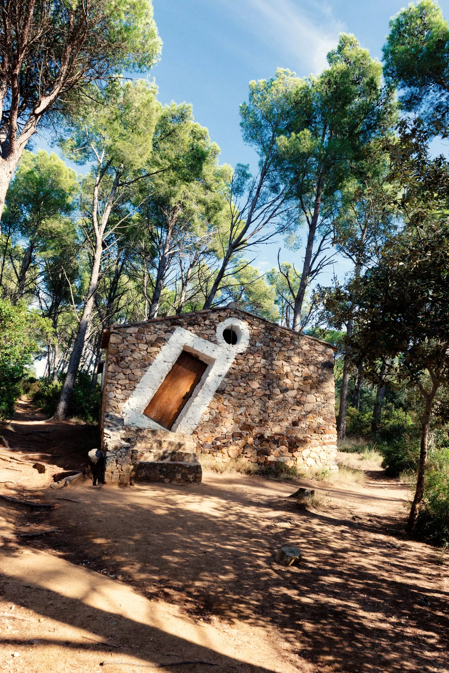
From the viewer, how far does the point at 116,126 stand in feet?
41.3

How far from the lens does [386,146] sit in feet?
18.4

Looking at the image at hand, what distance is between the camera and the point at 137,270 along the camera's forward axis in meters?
19.1

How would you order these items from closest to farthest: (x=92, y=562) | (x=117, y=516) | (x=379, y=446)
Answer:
(x=92, y=562) < (x=117, y=516) < (x=379, y=446)

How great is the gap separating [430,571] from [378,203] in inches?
234

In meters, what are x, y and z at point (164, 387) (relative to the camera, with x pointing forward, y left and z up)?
(9.23, 1.58, -1.33)

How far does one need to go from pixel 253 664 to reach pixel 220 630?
1.47ft

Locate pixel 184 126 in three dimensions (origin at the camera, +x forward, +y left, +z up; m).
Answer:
(14.80, 1.68, 8.85)

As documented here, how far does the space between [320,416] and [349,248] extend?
17.2 ft

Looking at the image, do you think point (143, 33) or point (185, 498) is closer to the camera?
point (185, 498)

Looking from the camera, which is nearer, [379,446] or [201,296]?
[379,446]

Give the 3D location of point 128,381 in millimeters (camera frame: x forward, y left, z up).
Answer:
(8656, 2354, -1106)

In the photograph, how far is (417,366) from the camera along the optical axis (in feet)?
16.2

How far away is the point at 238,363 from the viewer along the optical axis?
9.76m

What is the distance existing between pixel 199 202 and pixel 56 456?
1244 centimetres

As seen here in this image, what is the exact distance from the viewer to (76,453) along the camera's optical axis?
8.80m

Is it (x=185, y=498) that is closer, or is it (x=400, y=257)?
(x=400, y=257)

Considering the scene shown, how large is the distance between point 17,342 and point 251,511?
7.04 metres

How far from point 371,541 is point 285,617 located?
8.80ft

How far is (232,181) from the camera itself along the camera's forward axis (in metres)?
14.6

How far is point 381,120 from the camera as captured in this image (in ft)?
42.5

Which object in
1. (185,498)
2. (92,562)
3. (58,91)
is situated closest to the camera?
(92,562)

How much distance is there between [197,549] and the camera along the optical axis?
4473 mm
